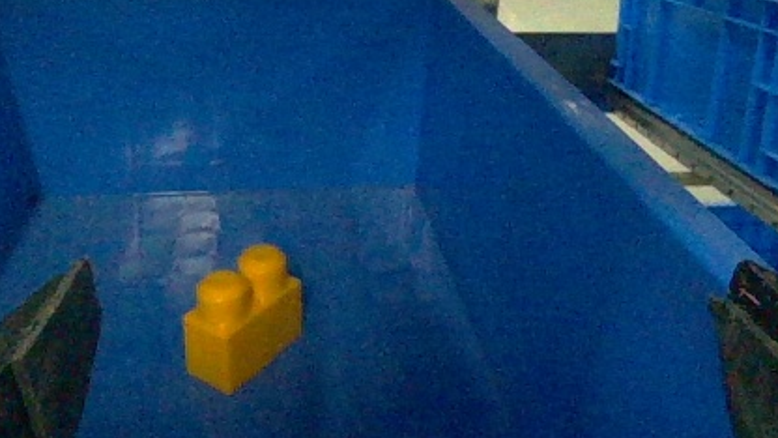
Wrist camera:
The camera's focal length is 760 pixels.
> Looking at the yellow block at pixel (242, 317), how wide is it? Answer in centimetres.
It measures about 7.4 cm.
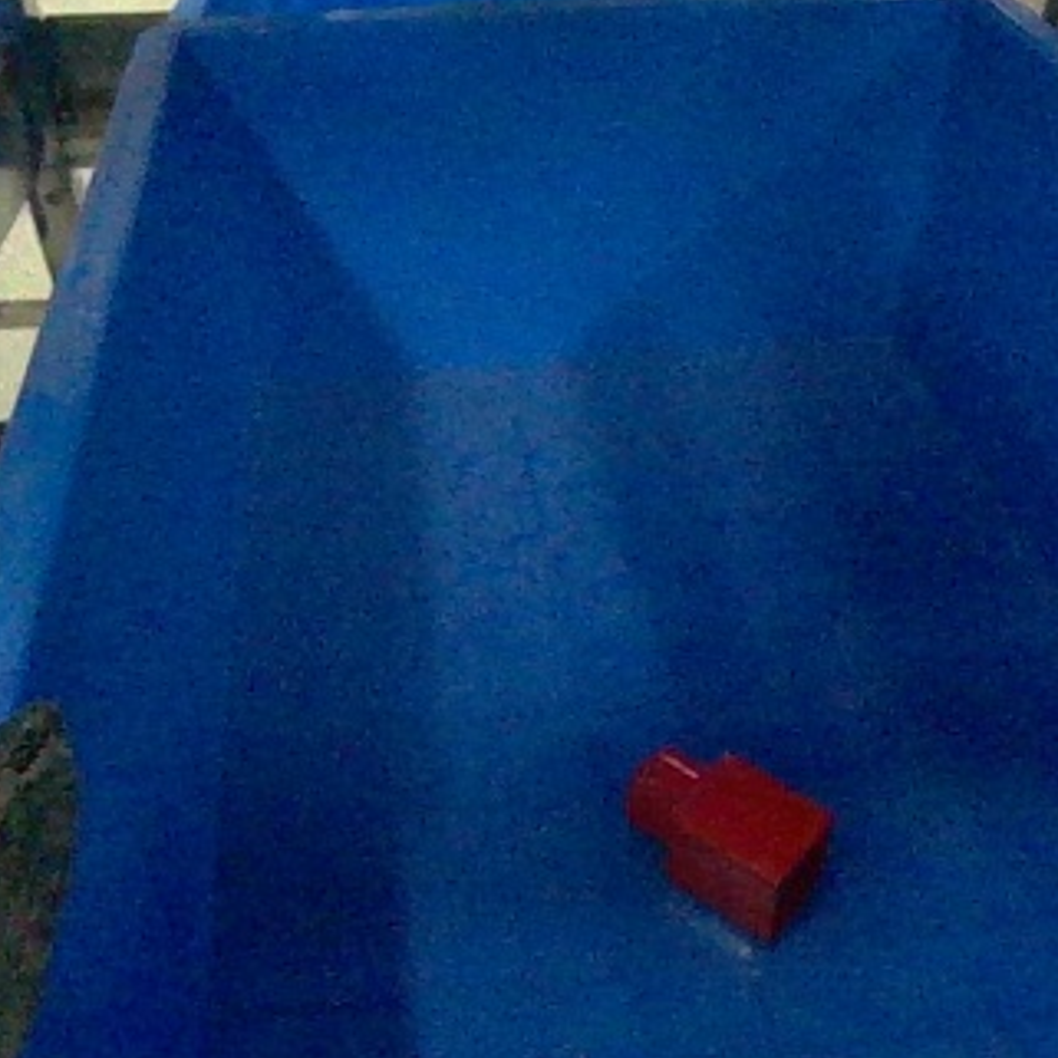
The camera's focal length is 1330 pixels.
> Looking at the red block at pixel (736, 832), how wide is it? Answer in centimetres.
It measures about 6.0 cm.
